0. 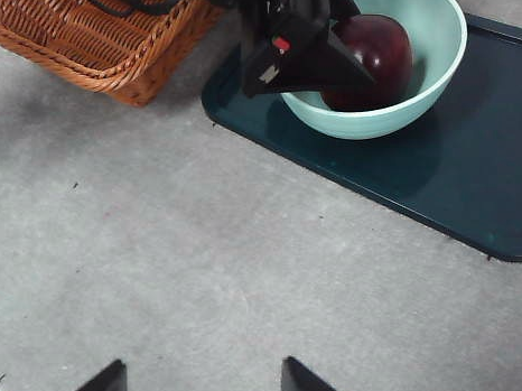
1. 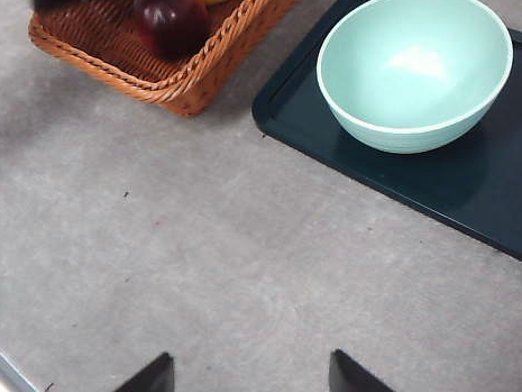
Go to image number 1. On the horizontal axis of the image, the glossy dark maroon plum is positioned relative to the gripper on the left.
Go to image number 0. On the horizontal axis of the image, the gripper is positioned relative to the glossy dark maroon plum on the left.
